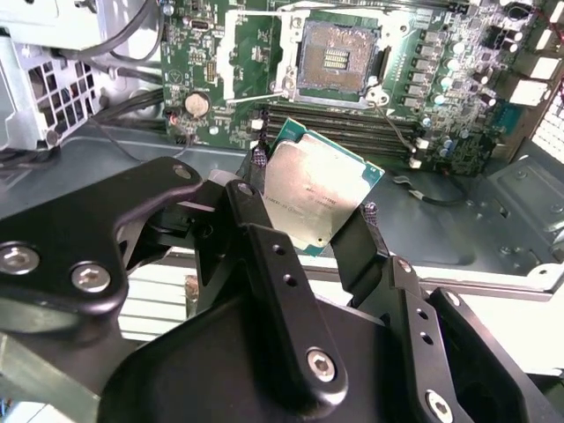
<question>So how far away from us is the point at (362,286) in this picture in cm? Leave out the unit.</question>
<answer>13.3</answer>
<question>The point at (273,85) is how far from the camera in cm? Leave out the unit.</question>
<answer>29.6</answer>
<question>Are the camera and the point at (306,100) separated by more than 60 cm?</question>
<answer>no</answer>
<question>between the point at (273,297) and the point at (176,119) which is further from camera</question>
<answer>point at (176,119)</answer>
